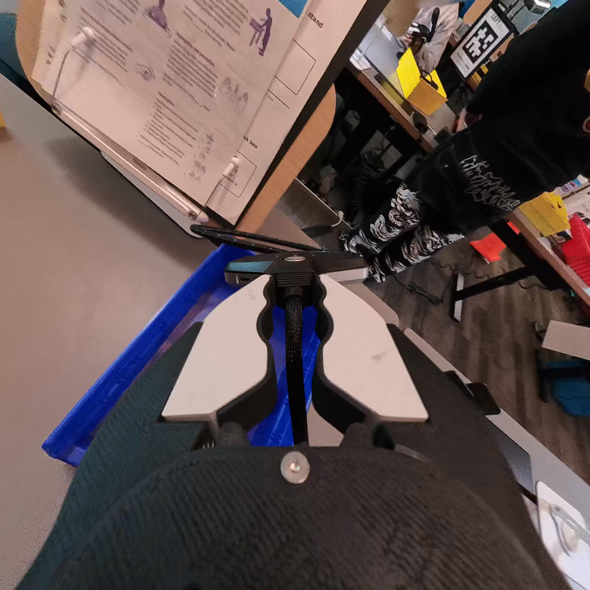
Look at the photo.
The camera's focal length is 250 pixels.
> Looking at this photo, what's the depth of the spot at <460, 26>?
About 72.9 inches
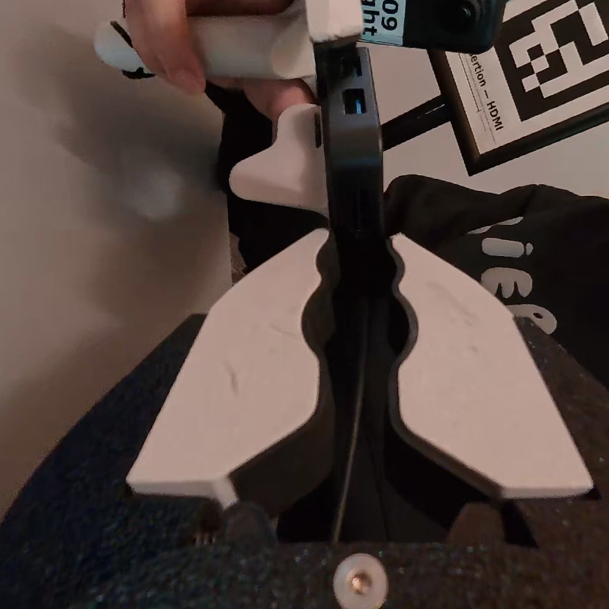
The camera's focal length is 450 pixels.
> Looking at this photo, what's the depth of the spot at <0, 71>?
About 8.6 inches
